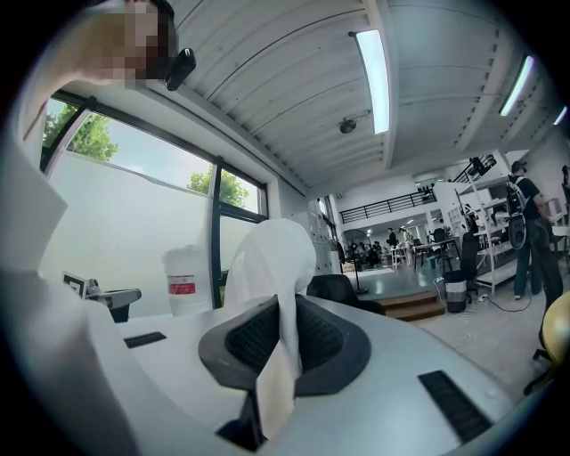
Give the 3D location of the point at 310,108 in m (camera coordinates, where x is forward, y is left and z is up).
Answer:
(1.274, -0.278, 1.444)

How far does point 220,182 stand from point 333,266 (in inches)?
88.36

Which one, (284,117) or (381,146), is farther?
(381,146)

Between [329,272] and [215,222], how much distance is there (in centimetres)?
177.7

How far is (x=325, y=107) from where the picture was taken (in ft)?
4.133

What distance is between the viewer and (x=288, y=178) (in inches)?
94.27

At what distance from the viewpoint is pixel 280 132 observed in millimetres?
1612

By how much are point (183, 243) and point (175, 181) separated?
2.116ft

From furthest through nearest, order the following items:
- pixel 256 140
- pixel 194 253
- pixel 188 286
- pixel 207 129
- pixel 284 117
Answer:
pixel 256 140, pixel 284 117, pixel 207 129, pixel 194 253, pixel 188 286

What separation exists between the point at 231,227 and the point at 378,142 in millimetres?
2673

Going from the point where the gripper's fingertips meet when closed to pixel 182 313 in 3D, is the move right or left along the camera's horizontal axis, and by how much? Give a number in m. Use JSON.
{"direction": "left", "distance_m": 0.550}

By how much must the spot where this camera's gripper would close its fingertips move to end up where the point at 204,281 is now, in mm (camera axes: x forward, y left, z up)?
(577, 476, -257)

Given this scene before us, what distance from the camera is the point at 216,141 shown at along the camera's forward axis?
50.49 inches

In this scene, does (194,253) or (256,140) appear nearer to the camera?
(194,253)

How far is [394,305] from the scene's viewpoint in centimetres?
180.0

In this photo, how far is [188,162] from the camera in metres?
1.232

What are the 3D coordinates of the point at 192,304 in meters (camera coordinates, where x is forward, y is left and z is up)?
(0.576, 0.504, -0.403)

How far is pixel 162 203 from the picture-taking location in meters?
0.970

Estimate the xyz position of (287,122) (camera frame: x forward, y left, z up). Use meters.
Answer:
(1.463, -0.001, 1.370)

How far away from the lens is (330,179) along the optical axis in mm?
2841

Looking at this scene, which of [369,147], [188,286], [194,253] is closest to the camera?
[188,286]

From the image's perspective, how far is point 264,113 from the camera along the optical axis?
130.9 centimetres

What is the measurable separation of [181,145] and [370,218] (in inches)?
231.83

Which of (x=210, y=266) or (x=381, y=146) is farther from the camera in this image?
(x=381, y=146)

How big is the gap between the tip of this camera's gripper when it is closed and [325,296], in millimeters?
512

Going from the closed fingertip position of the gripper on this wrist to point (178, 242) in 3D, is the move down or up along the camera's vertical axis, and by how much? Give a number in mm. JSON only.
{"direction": "down", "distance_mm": 77}

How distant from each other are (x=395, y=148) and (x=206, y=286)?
325.4 cm
